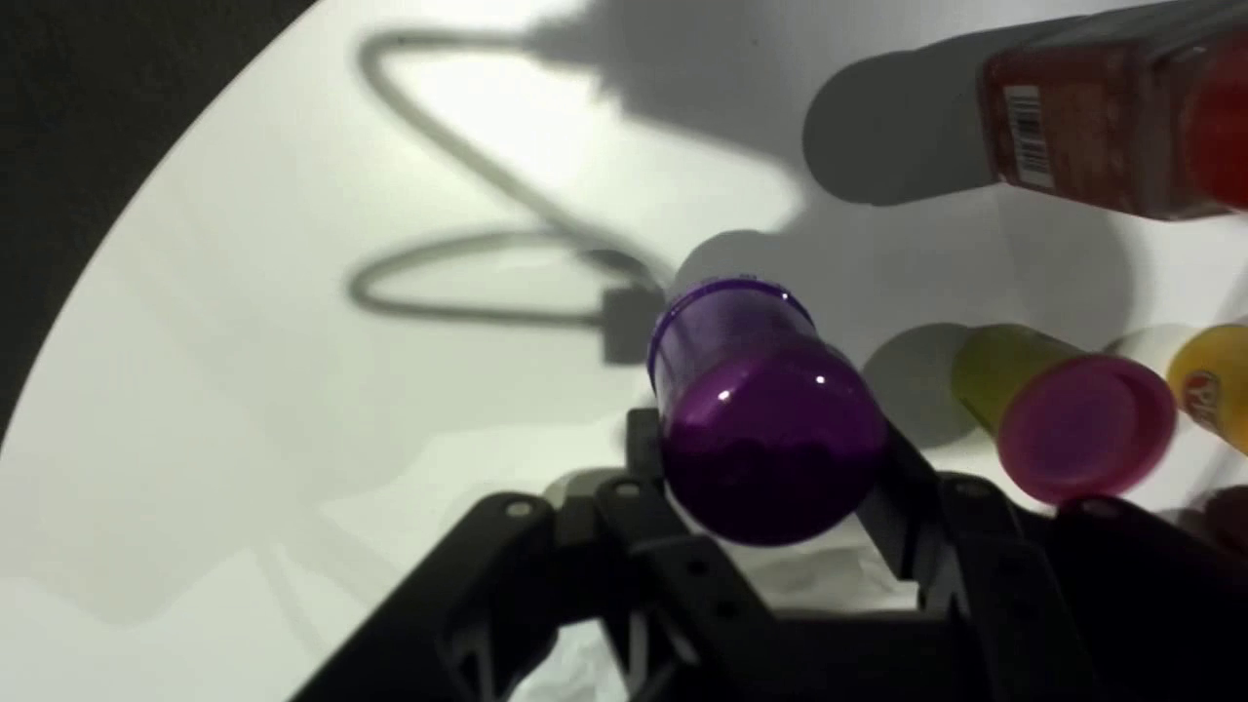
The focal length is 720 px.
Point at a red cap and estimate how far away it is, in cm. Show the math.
Position in the image: (1215, 115)
Edge pixels: (1214, 45), (1214, 199)
Size in pixels = 199 - 45 = 154 px
Physical size: about 3.1 cm
Distance = focal length * physical size / size in pixels = 720 * 3.1 / 154 = 14.5 cm
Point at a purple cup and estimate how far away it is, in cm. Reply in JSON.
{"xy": [773, 417], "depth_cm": 13.5}
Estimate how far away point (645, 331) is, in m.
0.263
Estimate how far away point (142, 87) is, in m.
1.063
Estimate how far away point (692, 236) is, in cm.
24.9
